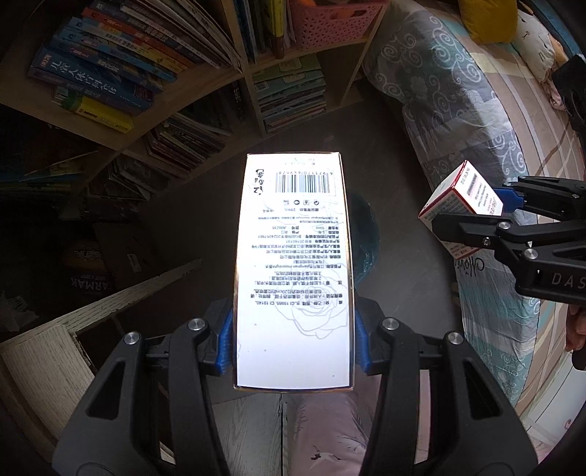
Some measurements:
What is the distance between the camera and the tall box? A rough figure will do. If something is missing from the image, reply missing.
3 in

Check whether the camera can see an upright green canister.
no

